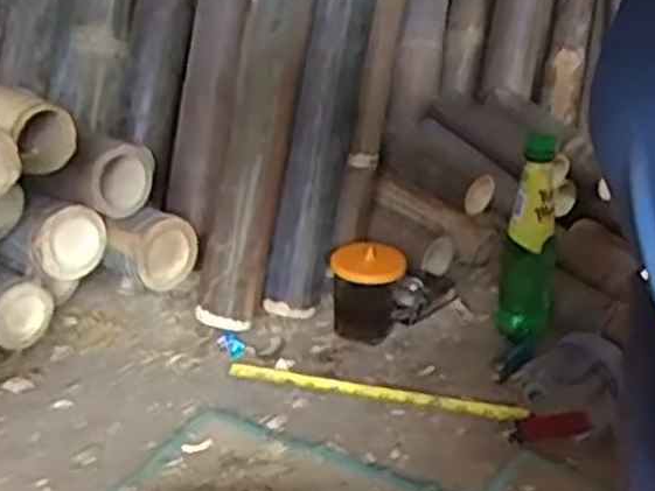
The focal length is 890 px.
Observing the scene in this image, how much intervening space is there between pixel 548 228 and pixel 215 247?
0.34 meters

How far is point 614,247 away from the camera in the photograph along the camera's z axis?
3.403 feet

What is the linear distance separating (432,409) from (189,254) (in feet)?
0.93

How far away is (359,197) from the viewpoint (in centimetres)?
103.4

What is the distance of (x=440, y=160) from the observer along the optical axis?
3.689 feet

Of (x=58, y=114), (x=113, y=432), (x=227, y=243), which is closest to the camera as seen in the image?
(x=58, y=114)

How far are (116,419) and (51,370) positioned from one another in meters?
0.10

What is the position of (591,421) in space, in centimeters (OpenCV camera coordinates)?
(23.9, 15.9, 79.6)

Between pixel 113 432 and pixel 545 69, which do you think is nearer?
pixel 113 432

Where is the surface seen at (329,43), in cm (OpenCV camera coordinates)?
(0.3, -20.8, 92.6)

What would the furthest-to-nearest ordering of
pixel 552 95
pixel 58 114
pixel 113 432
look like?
pixel 552 95 > pixel 113 432 > pixel 58 114

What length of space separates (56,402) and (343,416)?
0.27m

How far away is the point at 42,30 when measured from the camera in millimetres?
1166

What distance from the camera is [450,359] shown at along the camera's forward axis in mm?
910

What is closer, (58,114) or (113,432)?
(58,114)

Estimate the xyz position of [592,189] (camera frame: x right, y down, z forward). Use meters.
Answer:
(0.317, -0.067, 1.061)

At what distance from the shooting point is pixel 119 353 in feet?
2.97

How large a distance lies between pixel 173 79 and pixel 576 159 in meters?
0.48

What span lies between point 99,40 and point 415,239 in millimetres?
425

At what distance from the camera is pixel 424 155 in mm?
1125

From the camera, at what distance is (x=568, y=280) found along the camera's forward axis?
94.6 cm

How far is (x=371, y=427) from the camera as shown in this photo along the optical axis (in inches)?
31.76
